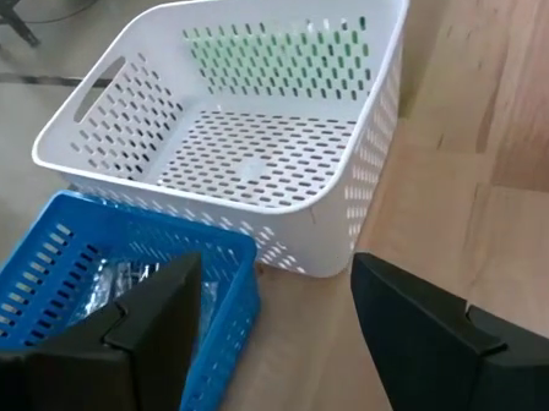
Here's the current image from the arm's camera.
does pixel (438, 357) sit closer to the lens than pixel (325, 82) does
(Y/N)
Y
Pixel (343, 163) and pixel (264, 281): which of them is farther from the lens?
Pixel (264, 281)
I'd like to know which is nearer the camera: pixel (515, 186) or pixel (101, 316).
Pixel (101, 316)
What distance is pixel (439, 300) from the camera at? [inches]
3.1 in
what is distance between pixel (101, 316) and pixel (515, 186)
[inches]
8.7 in
